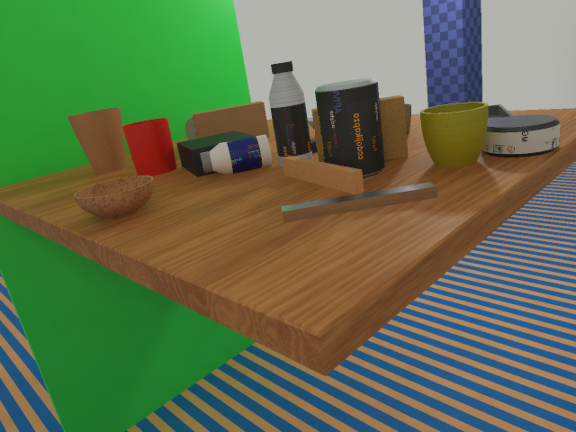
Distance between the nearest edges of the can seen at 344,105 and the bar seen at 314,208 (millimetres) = 89
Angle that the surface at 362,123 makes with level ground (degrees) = 90
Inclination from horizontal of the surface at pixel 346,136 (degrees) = 90
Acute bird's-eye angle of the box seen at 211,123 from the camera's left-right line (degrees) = 14
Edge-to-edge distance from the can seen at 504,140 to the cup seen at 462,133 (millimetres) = 8
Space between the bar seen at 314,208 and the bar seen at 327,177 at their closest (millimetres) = 34
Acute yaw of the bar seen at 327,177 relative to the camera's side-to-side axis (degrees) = 60
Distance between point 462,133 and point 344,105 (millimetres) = 132
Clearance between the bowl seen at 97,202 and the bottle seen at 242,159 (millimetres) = 93
